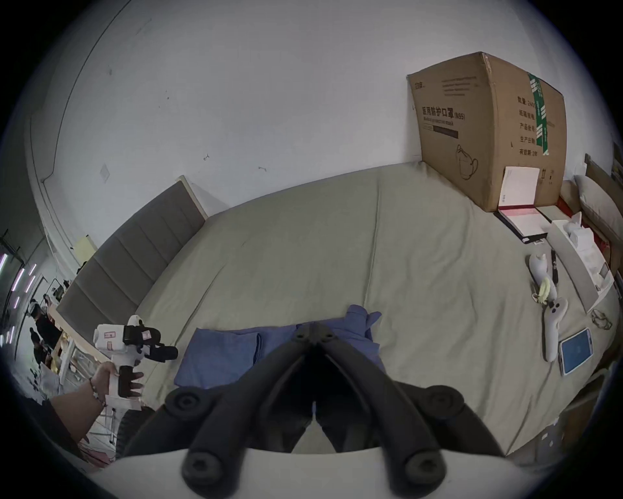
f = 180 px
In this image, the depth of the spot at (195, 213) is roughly 1137 mm.
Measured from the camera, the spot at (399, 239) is 445 mm away.
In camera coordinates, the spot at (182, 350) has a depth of 369 mm.
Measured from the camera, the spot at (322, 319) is 346 mm away.
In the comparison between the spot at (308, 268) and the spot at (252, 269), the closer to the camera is the spot at (308, 268).
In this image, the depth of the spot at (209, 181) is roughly 1087 mm.
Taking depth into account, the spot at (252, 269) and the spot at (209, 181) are 914 mm apart.
